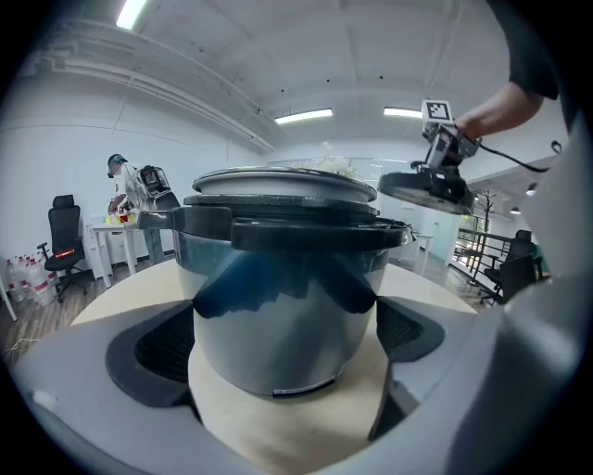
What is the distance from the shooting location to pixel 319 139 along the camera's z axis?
3.476 meters

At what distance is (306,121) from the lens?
3477 mm

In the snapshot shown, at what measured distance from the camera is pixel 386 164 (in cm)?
294.0

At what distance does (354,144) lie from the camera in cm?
315.1

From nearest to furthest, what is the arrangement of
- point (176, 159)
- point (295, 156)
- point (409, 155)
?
point (176, 159) < point (409, 155) < point (295, 156)

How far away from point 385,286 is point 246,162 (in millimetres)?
4354

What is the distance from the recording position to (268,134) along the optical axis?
3939 mm

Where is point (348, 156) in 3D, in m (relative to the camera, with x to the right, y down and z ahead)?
(1.451, -2.103, 3.276)

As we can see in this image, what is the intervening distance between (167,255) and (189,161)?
1899mm

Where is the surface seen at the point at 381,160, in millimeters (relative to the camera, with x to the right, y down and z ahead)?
(2225, -1906, 2979)

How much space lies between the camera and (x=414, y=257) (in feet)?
9.560

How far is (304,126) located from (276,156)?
1249 mm

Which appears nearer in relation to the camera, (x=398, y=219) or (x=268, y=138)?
(x=398, y=219)

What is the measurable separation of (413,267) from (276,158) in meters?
4.823

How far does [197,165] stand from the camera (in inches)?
95.97

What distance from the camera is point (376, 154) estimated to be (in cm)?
298.7

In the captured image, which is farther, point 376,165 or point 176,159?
point 376,165

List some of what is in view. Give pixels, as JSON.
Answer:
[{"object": "lid", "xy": [422, 191]}]
